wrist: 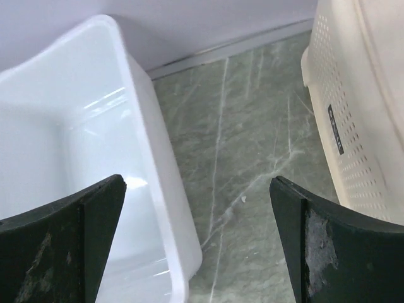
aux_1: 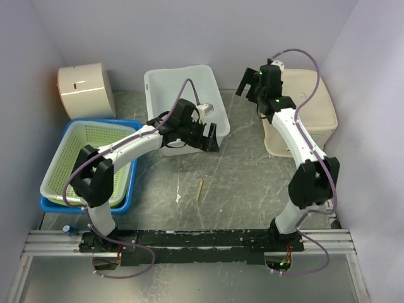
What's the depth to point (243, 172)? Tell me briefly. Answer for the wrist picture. Depth: 15.7in.
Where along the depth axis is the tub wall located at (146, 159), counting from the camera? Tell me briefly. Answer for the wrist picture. That's 11.5in.
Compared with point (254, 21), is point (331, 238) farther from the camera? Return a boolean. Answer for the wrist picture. False
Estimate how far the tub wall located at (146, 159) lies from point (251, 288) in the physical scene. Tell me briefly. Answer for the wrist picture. Straight line: 9.7in.
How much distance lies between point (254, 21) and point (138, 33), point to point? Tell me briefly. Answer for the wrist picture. Just about 7.5in.
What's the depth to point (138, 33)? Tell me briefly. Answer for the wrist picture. Approximately 15.8in.
